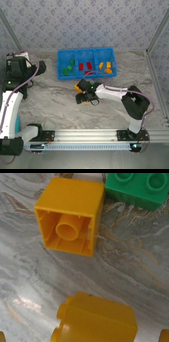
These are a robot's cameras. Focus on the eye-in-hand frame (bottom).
**Which way is the orange-yellow brick near 93,337 from the hand, and how far along each of the hand's axes?**
Right: 0.5 centimetres, up: 0.5 centimetres, back: 0.4 centimetres.

